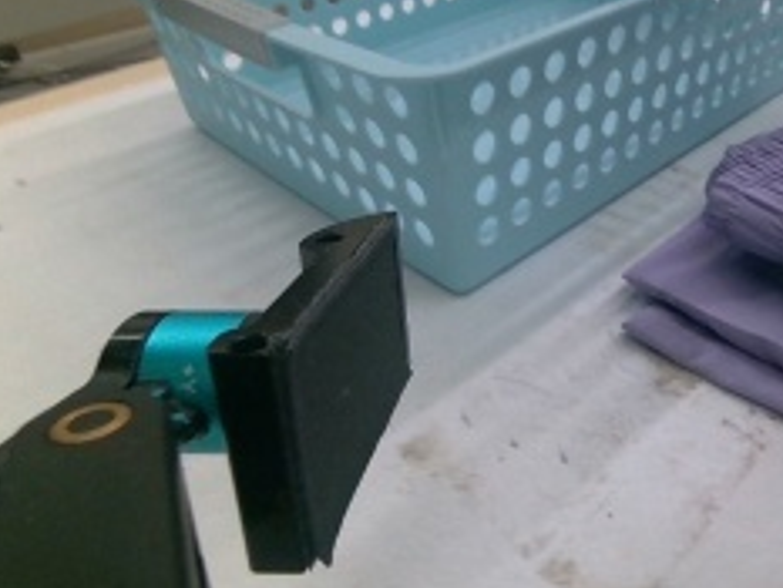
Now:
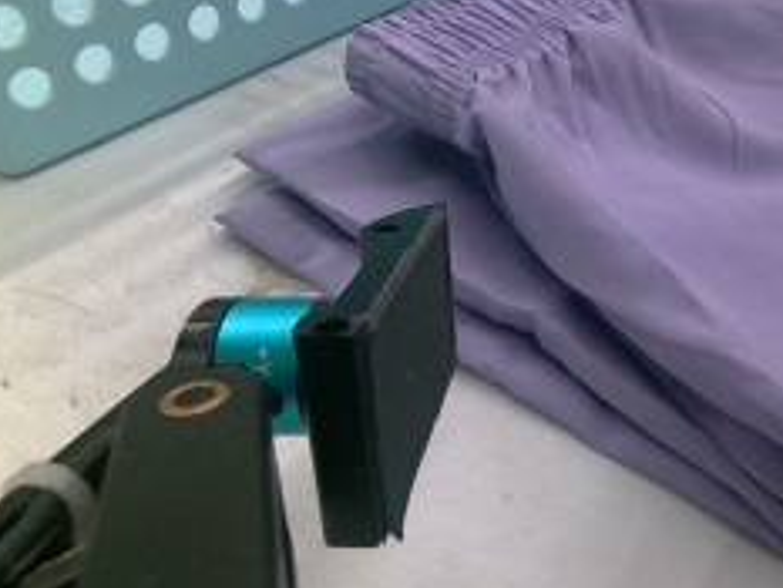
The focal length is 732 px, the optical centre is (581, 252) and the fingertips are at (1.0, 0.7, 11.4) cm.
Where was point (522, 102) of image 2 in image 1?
out of view
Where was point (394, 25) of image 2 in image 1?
[739, 176]
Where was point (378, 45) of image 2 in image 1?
[735, 193]
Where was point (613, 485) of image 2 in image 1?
out of view
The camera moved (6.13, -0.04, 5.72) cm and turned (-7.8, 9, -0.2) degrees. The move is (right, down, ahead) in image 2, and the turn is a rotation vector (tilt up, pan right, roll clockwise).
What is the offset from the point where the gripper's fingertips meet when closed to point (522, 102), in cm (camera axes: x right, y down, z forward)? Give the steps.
Same point in image 1: out of view, so can't triangulate
Depth ≈ 16.7 cm
Right of the camera = (x − centre x) × depth ÷ focal length = (522 − 581) × 16.7 ÷ 732 = -1.3 cm
Down from the camera = (y − centre y) × depth ÷ focal length = (102 − 252) × 16.7 ÷ 732 = -3.4 cm
From the fingertips = (right, down, depth) − fingertips = (-1.3, -3.4, 16.7) − (1.0, 0.7, 11.4) = (-2.3, -4.1, 5.3) cm
Between the fingers? no
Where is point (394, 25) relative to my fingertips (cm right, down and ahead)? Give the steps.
Same point in image 1: (739, 176)
Lens distortion: small
Without the rotation = (739, 176) rotated by (7.8, -9, 0.2) degrees = (624, 76)
Shift in x = 624 − 394 = 230 px
Pixels from centre = 624 − 581 = 43 px
Depth = (focal length × move right − pixels from centre × move ahead) ÷ shift = (732 × 6.13 − 43 × 5.72) ÷ 230 = (4487.16 − 245.96) ÷ 230 = 4241.2 ÷ 230 = 18.4 cm
Right of the camera = (x − centre x) × depth ÷ focal length = (394 − 581) × 18.4 ÷ 732 = -4.7 cm
Down from the camera = (y − centre y) × depth ÷ focal length = (25 − 252) × 18.4 ÷ 732 = -5.7 cm
From the fingertips = (right, down, depth) − fingertips = (-4.7, -5.7, 18.4) − (1.0, 0.7, 11.4) = (-5.7, -6.4, 7.0) cm
Between the fingers? no
